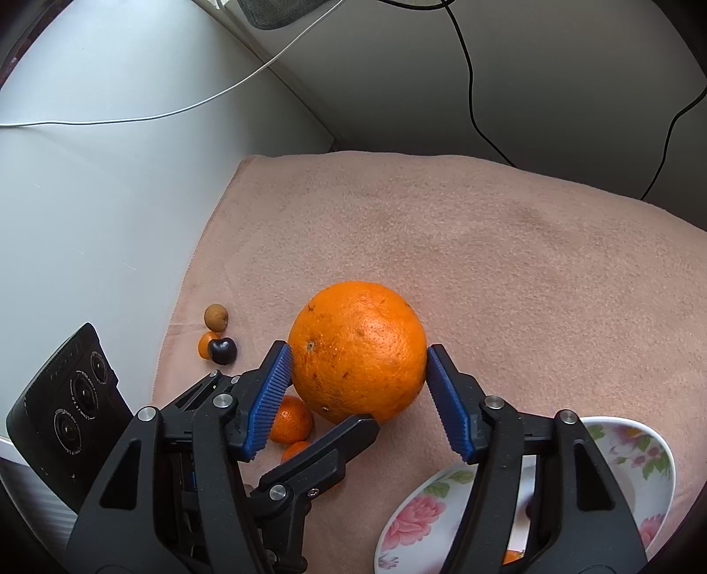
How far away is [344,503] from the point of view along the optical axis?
0.458 feet

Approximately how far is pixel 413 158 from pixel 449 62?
131 mm

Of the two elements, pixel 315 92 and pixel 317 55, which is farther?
pixel 315 92

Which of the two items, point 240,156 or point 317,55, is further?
point 240,156

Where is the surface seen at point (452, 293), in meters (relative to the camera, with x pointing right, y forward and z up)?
(0.056, 0.151, -0.008)

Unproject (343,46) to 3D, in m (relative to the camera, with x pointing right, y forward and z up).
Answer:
(-0.014, 0.223, 0.262)

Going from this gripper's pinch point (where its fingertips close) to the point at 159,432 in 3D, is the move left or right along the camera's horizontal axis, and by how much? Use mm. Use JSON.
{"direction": "left", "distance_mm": 56}

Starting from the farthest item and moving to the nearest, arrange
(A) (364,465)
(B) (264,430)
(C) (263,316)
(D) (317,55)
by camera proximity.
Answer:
(D) (317,55), (C) (263,316), (A) (364,465), (B) (264,430)

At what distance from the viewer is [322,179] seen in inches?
9.14

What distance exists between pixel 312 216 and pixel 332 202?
0.021m

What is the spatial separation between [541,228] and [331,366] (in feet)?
0.460

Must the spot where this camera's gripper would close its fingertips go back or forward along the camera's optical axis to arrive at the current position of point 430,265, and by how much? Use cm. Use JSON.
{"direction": "forward", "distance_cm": 3.3}

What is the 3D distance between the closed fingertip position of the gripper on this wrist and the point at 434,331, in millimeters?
49

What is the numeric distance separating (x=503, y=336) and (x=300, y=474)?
0.393 ft

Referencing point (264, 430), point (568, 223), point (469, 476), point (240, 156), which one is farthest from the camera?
point (240, 156)

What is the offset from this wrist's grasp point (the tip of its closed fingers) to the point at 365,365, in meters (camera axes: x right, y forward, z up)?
(0.003, -0.031, 0.004)

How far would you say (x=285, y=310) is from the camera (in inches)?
8.30

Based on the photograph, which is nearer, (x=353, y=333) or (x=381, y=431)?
(x=353, y=333)

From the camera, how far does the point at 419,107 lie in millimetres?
279

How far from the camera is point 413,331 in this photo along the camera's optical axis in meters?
0.108

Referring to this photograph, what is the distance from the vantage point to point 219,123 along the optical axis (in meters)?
0.276

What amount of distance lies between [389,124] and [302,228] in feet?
0.742

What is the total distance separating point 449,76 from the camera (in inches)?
8.32

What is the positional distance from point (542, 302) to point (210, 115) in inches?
15.12

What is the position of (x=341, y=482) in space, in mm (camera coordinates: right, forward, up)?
(-9, 147, -138)

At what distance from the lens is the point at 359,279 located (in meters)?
0.185

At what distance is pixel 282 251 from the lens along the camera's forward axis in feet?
0.759
